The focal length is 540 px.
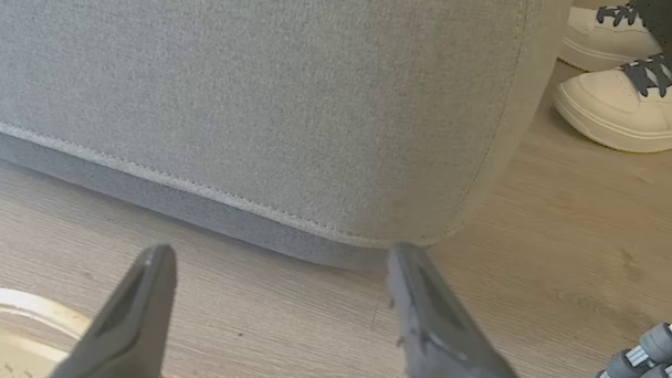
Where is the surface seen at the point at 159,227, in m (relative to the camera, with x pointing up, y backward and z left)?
(-0.037, -0.515, 0.171)

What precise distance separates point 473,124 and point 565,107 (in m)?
0.47

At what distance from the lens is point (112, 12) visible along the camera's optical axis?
1.022 feet

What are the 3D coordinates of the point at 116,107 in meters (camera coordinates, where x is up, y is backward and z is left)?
(0.055, -0.360, 0.149)

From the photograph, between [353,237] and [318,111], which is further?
[353,237]

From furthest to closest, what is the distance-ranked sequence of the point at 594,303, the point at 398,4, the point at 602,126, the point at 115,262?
the point at 602,126 → the point at 594,303 → the point at 115,262 → the point at 398,4

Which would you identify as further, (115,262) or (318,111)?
(115,262)

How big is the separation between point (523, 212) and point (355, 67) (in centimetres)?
40.0

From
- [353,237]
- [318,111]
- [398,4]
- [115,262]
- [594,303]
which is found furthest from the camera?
[594,303]

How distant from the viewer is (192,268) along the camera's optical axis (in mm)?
490

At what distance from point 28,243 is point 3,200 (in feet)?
0.20

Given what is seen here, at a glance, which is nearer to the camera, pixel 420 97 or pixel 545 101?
pixel 420 97

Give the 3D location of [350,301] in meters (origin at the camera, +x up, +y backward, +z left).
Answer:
(-0.103, -0.498, -0.013)

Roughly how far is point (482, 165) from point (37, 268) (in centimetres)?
38.3

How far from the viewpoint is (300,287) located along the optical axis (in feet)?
1.63

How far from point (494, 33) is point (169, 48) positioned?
18.4 cm

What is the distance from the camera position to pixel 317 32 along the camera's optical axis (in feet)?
0.95

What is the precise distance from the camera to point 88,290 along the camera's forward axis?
1.495 ft

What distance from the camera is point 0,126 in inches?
16.09

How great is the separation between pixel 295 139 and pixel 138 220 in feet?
0.83

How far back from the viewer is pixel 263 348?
0.45m

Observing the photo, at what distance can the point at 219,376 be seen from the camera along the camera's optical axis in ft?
1.40

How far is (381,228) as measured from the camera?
0.38m
